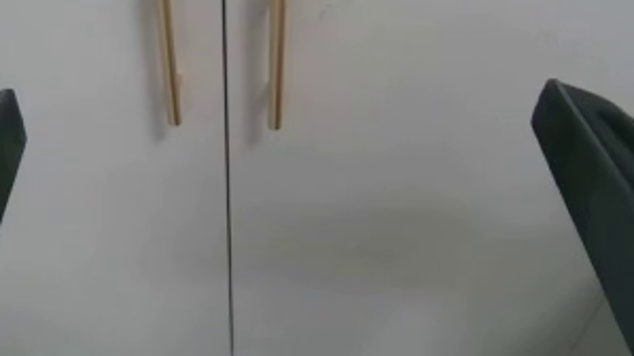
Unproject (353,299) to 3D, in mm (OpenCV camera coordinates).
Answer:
(37, 136, 796)

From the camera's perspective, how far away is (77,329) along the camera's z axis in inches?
32.95

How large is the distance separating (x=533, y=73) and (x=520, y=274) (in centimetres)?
28.0

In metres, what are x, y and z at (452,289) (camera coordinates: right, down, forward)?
(0.143, 0.120, 0.784)

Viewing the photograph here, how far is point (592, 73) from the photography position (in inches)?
22.09

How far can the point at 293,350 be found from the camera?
0.884 meters

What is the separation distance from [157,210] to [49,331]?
28.8 cm

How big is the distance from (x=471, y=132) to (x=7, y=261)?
1.636 ft

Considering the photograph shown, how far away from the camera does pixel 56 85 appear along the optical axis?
546 mm

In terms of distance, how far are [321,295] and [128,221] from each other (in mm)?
238

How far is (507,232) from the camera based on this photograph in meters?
0.711

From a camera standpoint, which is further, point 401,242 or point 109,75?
point 401,242

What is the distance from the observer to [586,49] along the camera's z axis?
1.786ft

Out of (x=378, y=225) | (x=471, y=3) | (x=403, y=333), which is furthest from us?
(x=403, y=333)

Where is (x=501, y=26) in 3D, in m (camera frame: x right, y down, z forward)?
(0.133, -0.112, 0.522)

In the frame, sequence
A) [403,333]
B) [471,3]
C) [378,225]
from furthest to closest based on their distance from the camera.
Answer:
1. [403,333]
2. [378,225]
3. [471,3]

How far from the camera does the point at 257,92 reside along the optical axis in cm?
55.9

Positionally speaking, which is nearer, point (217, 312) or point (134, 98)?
point (134, 98)

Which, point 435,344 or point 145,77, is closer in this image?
point 145,77

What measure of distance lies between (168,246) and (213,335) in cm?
18.6

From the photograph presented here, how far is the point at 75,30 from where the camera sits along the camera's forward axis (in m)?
0.505

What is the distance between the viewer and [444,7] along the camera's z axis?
0.508m

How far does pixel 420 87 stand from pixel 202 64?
175 millimetres
